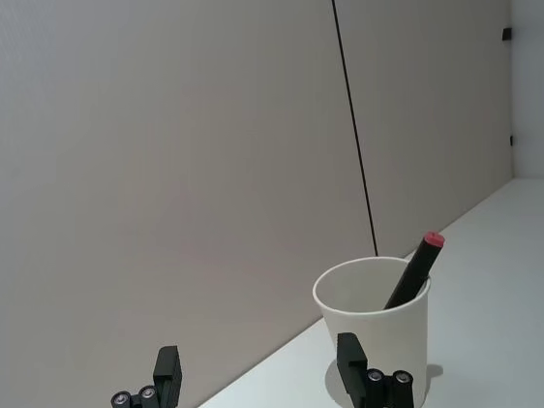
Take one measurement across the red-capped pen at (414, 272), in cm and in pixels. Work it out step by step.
Physical size ≈ 1.7 cm
Endpoints: (405, 267), (427, 279)
Apparent size = √((427 − 405)² + (279 − 267)²) = 25 px
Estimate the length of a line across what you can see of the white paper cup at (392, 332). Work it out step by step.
Physical size ≈ 7.5 cm
Endpoints: (327, 329), (428, 334)
Apparent size = √((428 − 327)² + (334 − 329)²) = 101 px
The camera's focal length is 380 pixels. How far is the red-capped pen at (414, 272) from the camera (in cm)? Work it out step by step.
Distance from the camera = focal length × physical size / apparent size = 380 × 1.7 / 25 = 25.8 cm
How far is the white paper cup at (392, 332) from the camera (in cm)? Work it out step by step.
Distance from the camera = focal length × physical size / apparent size = 380 × 7.5 / 101 = 28.2 cm
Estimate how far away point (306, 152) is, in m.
0.420
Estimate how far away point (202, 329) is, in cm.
37.4
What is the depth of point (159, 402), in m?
0.149
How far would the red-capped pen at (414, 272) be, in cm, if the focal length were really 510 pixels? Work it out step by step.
Distance from the camera = focal length × physical size / apparent size = 510 × 1.7 / 25 = 34.7 cm
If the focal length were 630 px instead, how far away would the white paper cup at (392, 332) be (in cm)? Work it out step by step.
Distance from the camera = focal length × physical size / apparent size = 630 × 7.5 / 101 = 46.8 cm
